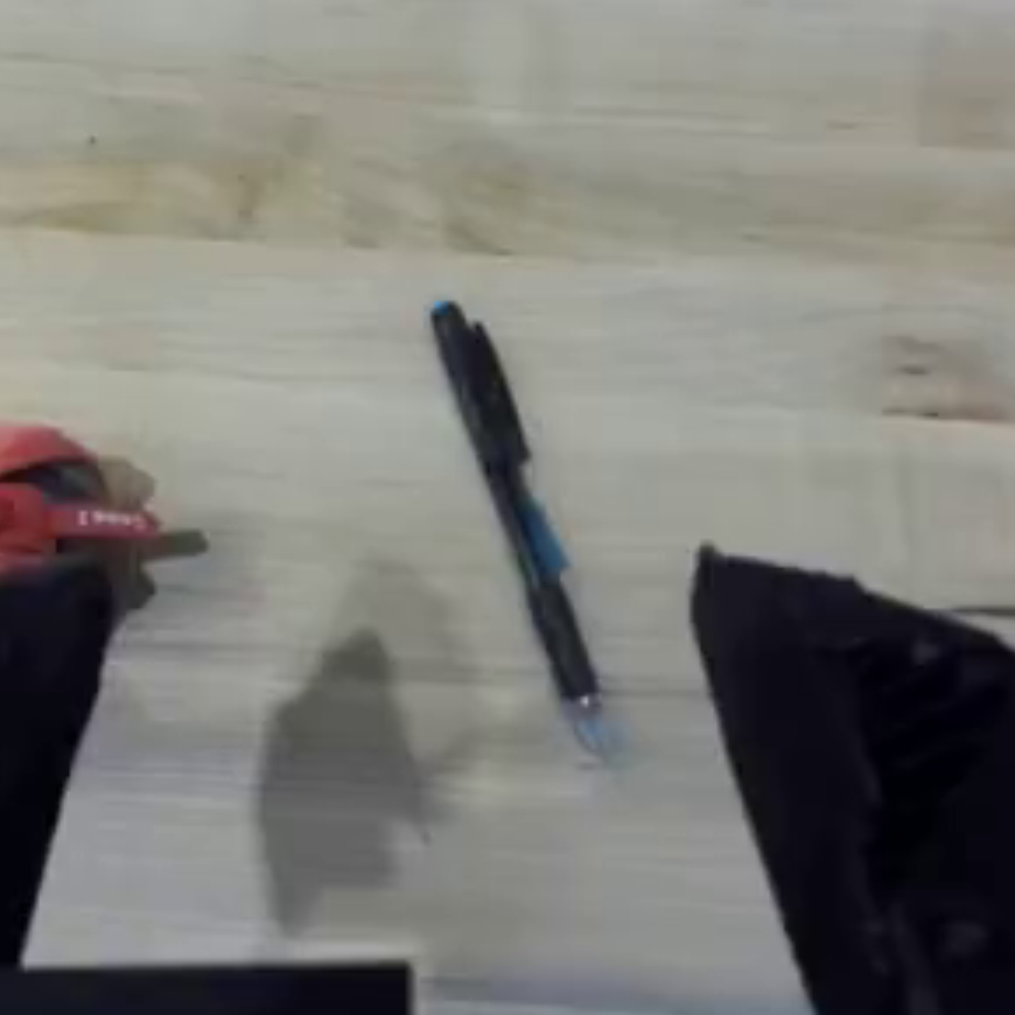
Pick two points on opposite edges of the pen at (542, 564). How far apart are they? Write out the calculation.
Actual span ≈ 14.4 cm
Endpoints: (450, 302), (608, 751)
Apparent span = √((608 − 450)² + (751 − 302)²) = 476 px
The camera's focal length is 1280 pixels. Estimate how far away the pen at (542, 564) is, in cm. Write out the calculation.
Distance from the camera = focal length × actual span / apparent span = 1280 × 14.4 / 476 = 38.7 cm
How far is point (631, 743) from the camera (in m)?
0.375
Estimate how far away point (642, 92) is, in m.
0.419
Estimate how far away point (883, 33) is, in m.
0.420
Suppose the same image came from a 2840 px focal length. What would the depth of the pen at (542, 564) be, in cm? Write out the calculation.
Distance from the camera = focal length × actual span / apparent span = 2840 × 14.4 / 476 = 85.9 cm
